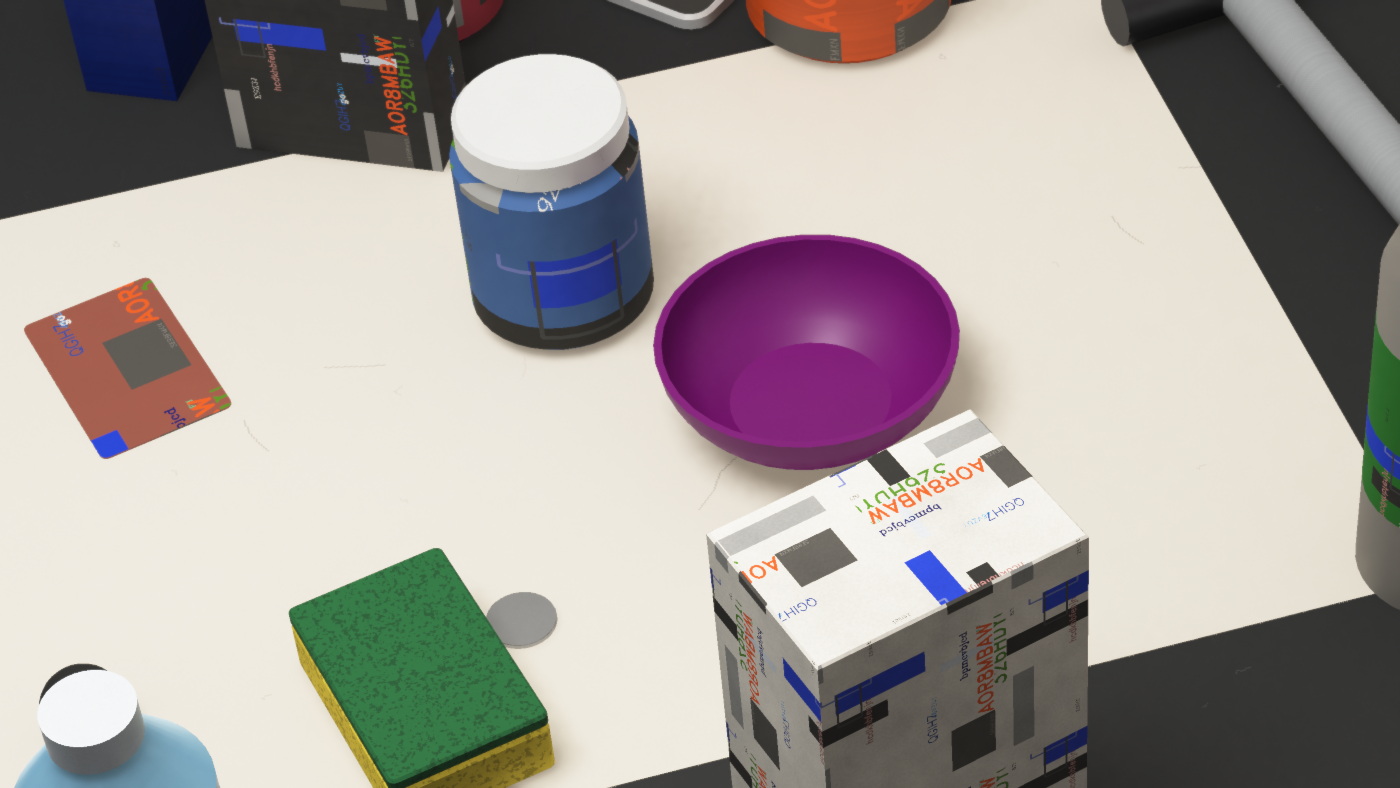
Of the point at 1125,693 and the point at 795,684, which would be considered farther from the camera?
the point at 1125,693

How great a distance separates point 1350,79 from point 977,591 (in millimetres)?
440

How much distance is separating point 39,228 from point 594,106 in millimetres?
261

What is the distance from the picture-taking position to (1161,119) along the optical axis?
1.40 meters

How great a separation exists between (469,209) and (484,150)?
31mm

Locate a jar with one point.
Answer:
(551,202)

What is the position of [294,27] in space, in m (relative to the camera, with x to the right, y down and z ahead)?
(-0.160, -0.145, 1.376)

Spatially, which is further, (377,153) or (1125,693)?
(377,153)

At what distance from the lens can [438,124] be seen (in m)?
1.40

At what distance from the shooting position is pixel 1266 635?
1.21 m

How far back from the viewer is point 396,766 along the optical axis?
3.793ft

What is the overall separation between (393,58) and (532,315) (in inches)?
5.20

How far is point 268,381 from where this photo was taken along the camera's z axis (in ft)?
4.37

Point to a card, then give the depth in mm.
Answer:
[126, 368], 1343 mm

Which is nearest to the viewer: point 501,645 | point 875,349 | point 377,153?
point 501,645

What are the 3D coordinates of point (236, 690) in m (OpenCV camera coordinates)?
(-0.163, 0.104, 1.223)

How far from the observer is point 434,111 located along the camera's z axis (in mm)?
1391

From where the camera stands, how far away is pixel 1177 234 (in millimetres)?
1355

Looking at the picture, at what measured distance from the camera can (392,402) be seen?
132.0 cm
